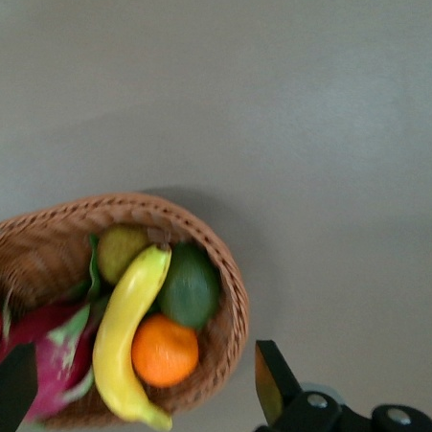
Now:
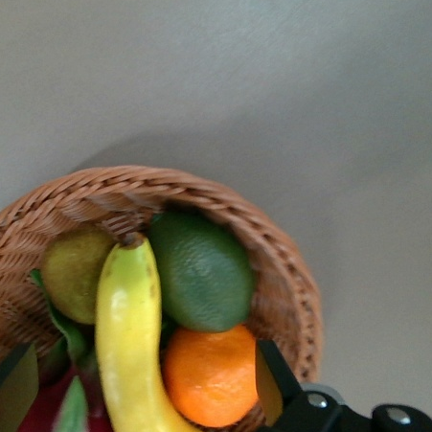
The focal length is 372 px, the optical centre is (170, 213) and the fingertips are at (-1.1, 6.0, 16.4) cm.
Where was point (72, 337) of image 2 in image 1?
[95, 284]
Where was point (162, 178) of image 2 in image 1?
[196, 225]
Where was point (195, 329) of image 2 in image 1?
[169, 317]
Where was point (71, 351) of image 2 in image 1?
[90, 291]
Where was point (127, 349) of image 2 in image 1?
[128, 304]
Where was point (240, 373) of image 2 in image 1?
[180, 357]
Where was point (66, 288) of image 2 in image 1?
[110, 254]
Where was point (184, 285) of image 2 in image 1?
[176, 289]
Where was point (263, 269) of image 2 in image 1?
[224, 306]
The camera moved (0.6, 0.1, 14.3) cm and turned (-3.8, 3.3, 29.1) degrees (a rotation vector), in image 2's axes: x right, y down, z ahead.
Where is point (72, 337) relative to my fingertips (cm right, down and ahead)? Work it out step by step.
Same point in image 1: (95, 284)
Lens distortion: small
With the camera's turn undone = (95, 284) rotated by (3.8, -3.3, -29.1) degrees = (113, 293)
Disparity in y = 293 - 337 = -44 px
Pixels from centre = 293 - 213 = 80 px
Depth = (focal length * move down - pixels from centre * move ahead) / disparity = (372 * 0.1 - 80 * 14.3) / (-44) = (37.2 - 1144) / (-44) = -1106.8 / (-44) = 25.2 cm
Right of the camera = (x - centre x) * depth / focal length = (72 - 170) * 25.2 / 372 = -6.6 cm
Down from the camera = (y - centre y) * depth / focal length = (337 - 213) * 25.2 / 372 = 8.4 cm
Offset = (right, down, depth) - fingertips = (-6.6, 8.4, 25.2) - (-1.1, 6.0, 16.4) = (-5.5, 2.4, 8.8) cm
Between the fingers? no
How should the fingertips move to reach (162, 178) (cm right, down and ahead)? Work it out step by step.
Same point in image 1: (196, 225)
Lens distortion: small
With the camera's turn undone = (196, 225) rotated by (3.8, -3.3, -29.1) degrees = (172, 193)
Disparity in y = 193 - 178 = 15 px
Pixels from centre = 193 - 213 = -20 px
Depth = (focal length * move down - pixels from centre * move ahead) / disparity = (372 * 0.1 - (-20) * 14.3) / 15 = (37.2 - (-286)) / 15 = 323.2 / 15 = 21.5 cm
Right of the camera = (x - centre x) * depth / focal length = (162 - 170) * 21.5 / 372 = -0.5 cm
Down from the camera = (y - centre y) * depth / focal length = (178 - 213) * 21.5 / 372 = -2.0 cm
Offset = (right, down, depth) - fingertips = (-0.5, -2.0, 21.5) - (-1.1, 6.0, 16.4) = (0.6, -8.0, 5.1) cm
Between the fingers? no
